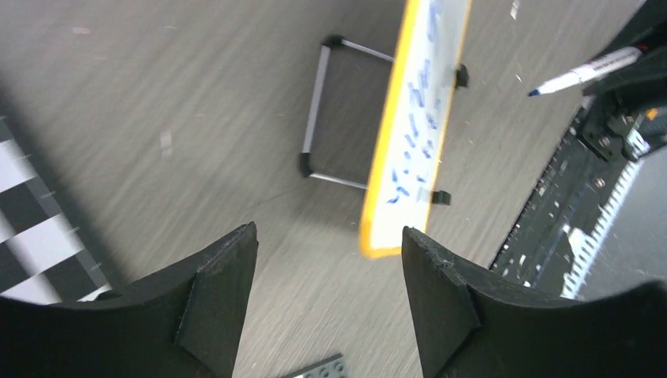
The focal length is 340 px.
Prompt: Quick check: is the board seen at (418, 71) to the left of the end effector?
(A) Yes (B) No
Response: B

Prompt: From the camera's view, does the board seen at (418, 71) sit to the right or to the left of the white marker seen at (624, 57)?
(A) left (B) right
Response: A

Prompt: Is the black-and-white chessboard seen at (52, 273) located at a straight-line distance greater than 40 cm from the gripper's fingertips?
(A) Yes (B) No
Response: B

